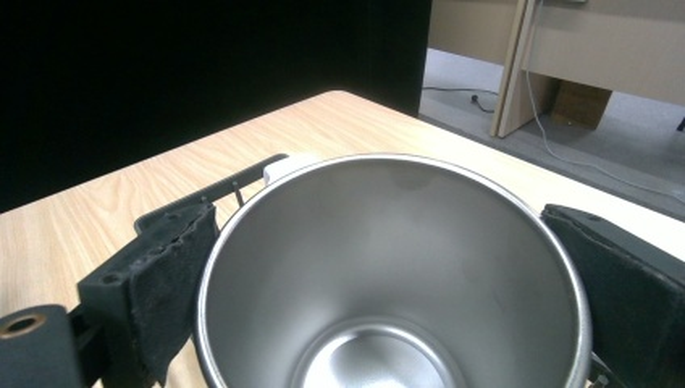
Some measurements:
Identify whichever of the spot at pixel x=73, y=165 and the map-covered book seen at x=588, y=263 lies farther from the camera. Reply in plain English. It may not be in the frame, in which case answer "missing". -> missing
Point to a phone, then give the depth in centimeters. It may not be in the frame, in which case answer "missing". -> missing
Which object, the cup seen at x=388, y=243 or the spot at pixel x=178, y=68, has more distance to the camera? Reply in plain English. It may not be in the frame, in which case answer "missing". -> The spot at pixel x=178, y=68 is further.
